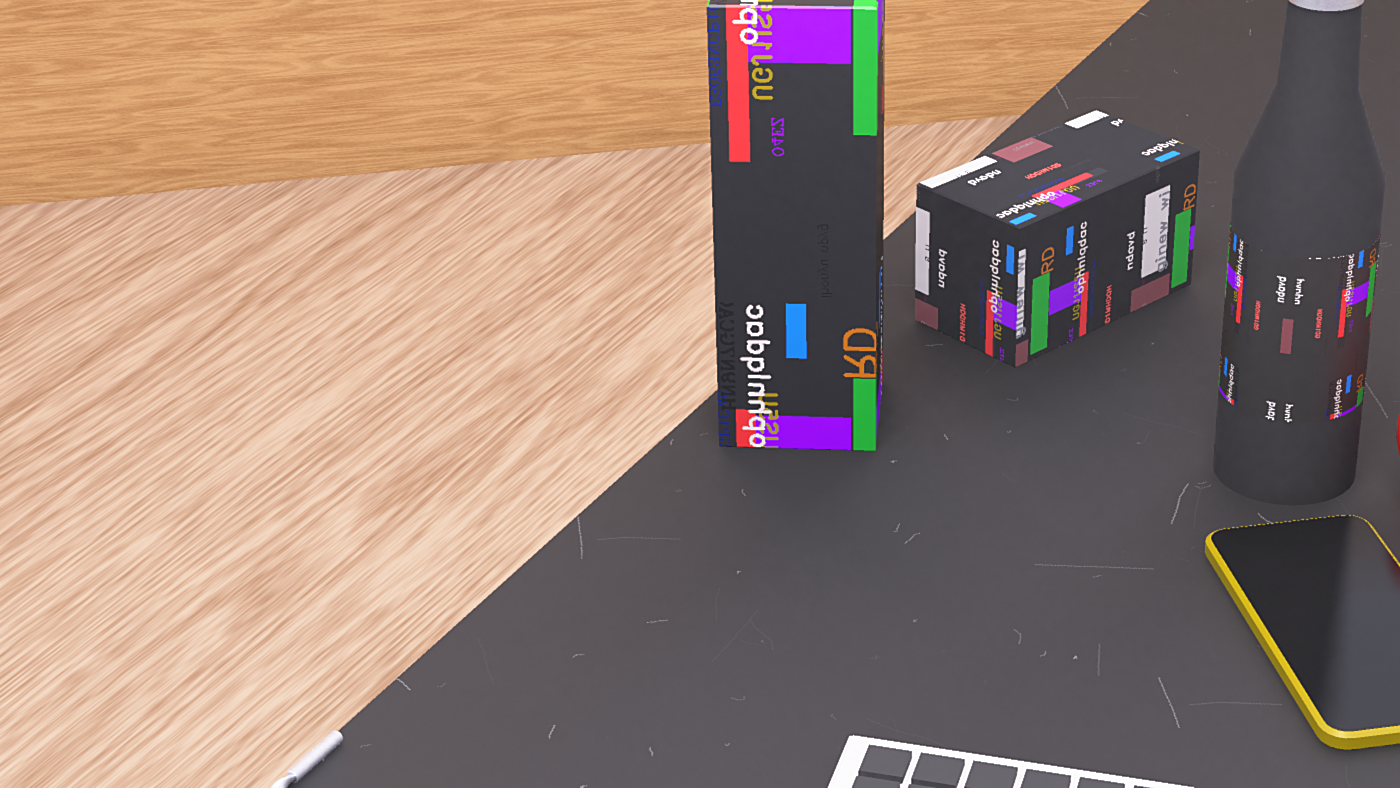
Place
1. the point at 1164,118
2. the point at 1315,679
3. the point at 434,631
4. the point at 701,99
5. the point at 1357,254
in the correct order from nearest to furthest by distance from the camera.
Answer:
the point at 1315,679
the point at 1357,254
the point at 1164,118
the point at 434,631
the point at 701,99

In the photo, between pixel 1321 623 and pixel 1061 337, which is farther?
pixel 1061 337

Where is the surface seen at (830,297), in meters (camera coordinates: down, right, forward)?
(-0.041, 0.055, 1.159)

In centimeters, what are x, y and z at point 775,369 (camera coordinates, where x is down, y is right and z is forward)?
(-1.1, 3.3, 117.8)

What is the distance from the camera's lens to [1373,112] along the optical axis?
149.9 centimetres

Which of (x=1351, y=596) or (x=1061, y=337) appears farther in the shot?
(x=1061, y=337)

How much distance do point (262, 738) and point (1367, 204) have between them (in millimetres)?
1603

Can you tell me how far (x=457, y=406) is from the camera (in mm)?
3023

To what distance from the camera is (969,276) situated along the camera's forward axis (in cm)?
125.8

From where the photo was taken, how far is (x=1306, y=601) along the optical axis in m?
1.07

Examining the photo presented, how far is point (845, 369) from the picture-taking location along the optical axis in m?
1.18

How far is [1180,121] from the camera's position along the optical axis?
149.6cm

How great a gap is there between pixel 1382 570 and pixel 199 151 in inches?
103.67

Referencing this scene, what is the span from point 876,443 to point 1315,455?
190mm

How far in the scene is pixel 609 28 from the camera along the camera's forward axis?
3.53 metres

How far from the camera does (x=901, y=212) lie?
3427mm

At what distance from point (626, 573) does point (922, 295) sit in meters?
0.25
